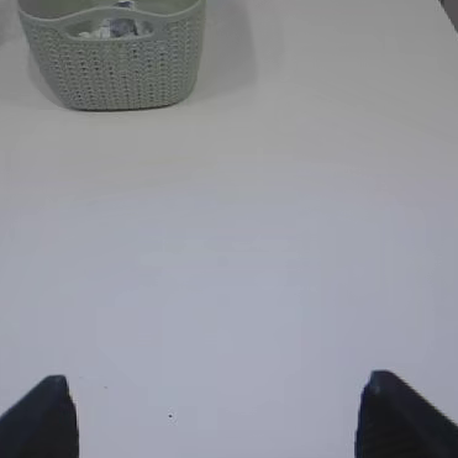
Along the gripper's pointing direction, how far is the fingertip plane from the basket @ column 147, row 70 in cm? Round it. Spell it out.
Answer:
forty-two centimetres
how far left right up down to get on the basket @ column 147, row 70
Report lengths in cm. Round it. Spell it out.
Answer:
five centimetres left / one centimetre up
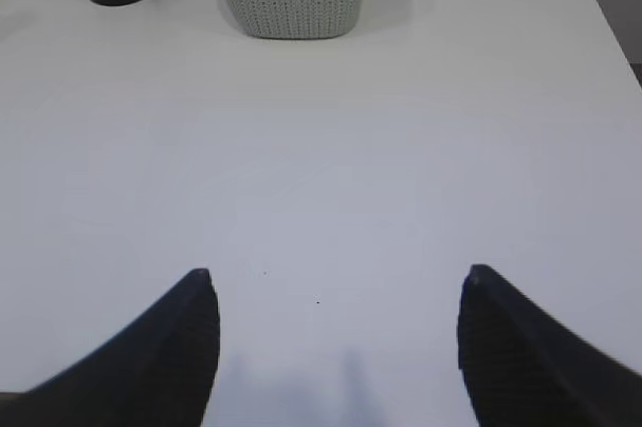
Along the gripper's pointing direction, how far is the fingertip plane from the basket @ column 318, row 5 in cm? Round it. Spell it out.
Answer:
forty-two centimetres
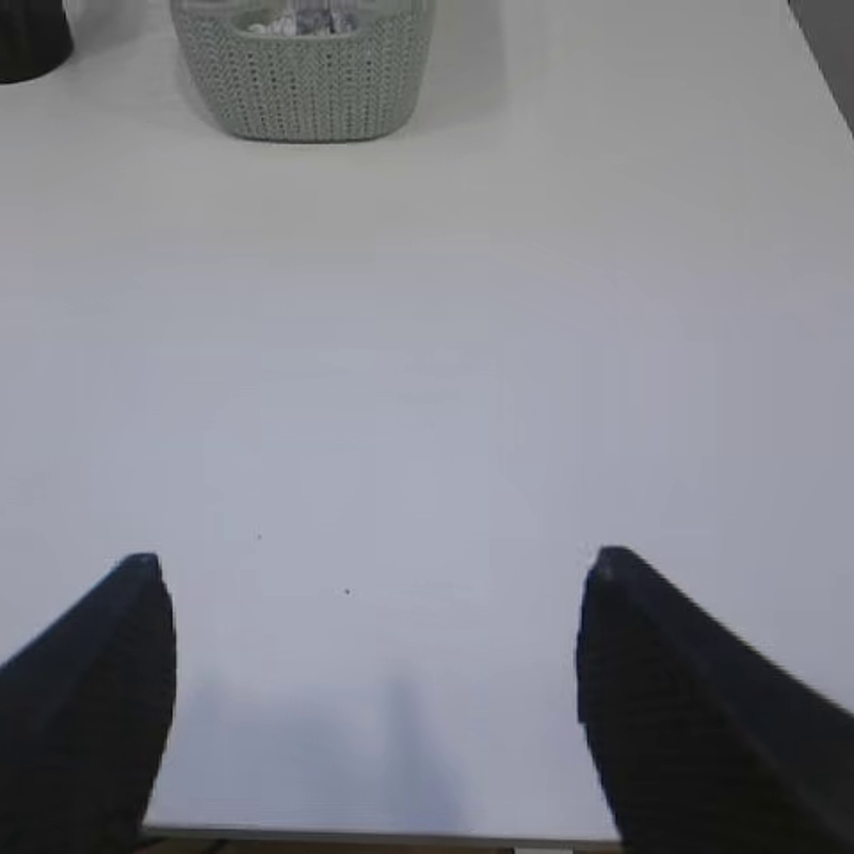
Along the gripper's pointing direction, how far is the fingertip plane from the basket @ column 346, row 88 in cm? Round it. Spell it out.
Answer:
forty-two centimetres
